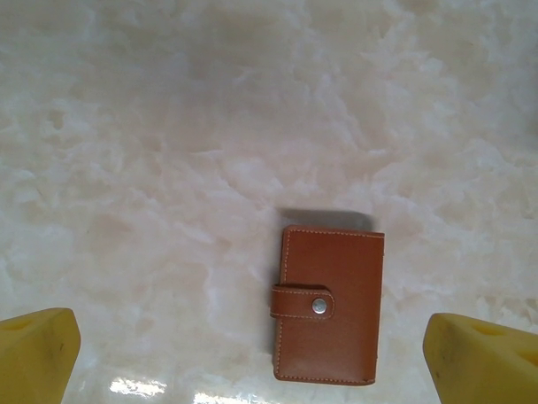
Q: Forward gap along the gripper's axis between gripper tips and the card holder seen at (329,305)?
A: Roughly 4.3 in.
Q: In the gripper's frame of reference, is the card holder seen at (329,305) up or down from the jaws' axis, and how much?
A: Down: 3.6 in.
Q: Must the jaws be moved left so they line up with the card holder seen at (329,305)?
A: Nope.
